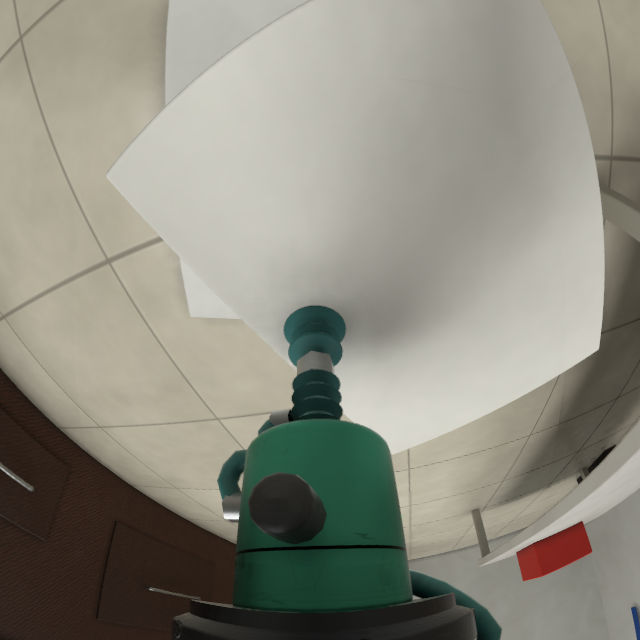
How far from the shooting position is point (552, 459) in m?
1.003

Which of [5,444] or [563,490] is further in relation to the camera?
[563,490]

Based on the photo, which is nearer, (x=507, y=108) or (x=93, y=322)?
(x=507, y=108)

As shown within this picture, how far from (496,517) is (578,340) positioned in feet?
7.129

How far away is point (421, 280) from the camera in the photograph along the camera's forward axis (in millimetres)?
112

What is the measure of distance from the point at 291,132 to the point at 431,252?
0.062 meters

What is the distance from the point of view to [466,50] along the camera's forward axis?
0.202 feet

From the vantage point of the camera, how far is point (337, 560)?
4.4cm

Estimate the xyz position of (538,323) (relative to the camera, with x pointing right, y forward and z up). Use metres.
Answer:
(0.107, 0.128, -0.002)

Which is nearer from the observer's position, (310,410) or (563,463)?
(310,410)

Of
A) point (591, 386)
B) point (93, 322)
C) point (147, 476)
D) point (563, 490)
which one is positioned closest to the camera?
point (93, 322)

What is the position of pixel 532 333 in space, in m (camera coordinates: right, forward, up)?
(0.106, 0.132, -0.007)

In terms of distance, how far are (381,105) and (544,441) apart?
3.999 ft

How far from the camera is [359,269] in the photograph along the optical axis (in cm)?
10.9

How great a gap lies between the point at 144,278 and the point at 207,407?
0.329m

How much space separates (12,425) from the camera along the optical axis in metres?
0.563

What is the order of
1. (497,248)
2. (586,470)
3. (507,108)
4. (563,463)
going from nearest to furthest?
(507,108), (497,248), (563,463), (586,470)

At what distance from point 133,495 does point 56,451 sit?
415mm

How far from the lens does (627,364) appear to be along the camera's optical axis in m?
0.637

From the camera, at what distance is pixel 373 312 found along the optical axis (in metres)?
0.121

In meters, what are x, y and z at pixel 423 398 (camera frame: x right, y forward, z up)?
(0.055, 0.157, -0.042)

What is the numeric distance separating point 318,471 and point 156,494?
1390 millimetres

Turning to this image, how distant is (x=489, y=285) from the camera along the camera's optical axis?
11.4 centimetres
